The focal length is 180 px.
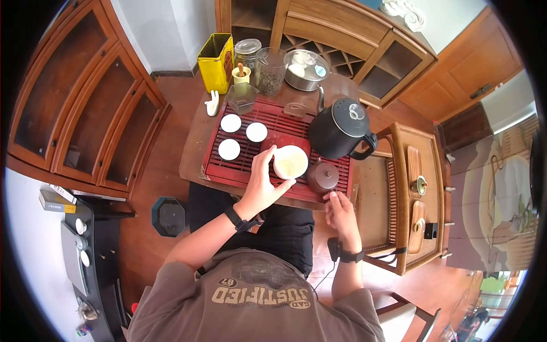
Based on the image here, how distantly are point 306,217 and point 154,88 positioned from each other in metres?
1.272

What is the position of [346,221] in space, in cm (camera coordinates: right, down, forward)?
(16.7, 11.6, 38.2)

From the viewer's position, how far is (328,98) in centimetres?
61.9

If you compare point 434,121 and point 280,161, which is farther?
point 434,121

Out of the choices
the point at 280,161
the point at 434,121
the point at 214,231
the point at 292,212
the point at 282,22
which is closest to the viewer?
the point at 214,231

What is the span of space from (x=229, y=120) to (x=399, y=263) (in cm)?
86.0

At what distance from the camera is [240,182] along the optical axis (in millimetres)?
450

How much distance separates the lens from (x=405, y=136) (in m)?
0.654

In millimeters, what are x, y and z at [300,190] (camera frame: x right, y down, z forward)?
(66, 48, 476)

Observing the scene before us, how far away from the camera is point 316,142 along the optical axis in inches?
19.35

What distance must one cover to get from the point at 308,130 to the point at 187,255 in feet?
1.540

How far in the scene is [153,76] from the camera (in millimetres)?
1225

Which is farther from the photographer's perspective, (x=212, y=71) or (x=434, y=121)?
(x=434, y=121)

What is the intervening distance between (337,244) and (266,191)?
0.239 m

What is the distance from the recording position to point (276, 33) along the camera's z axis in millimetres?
852

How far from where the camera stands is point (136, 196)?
1.004 m

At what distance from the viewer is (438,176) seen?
66.4 cm

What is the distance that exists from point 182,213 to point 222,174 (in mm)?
580

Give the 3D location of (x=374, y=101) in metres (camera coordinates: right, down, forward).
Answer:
(0.846, -0.608, 1.239)

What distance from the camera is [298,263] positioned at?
0.541 meters

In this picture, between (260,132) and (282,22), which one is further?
(282,22)

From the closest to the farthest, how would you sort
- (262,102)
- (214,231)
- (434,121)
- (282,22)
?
(214,231) → (262,102) → (282,22) → (434,121)

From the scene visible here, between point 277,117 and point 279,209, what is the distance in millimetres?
334
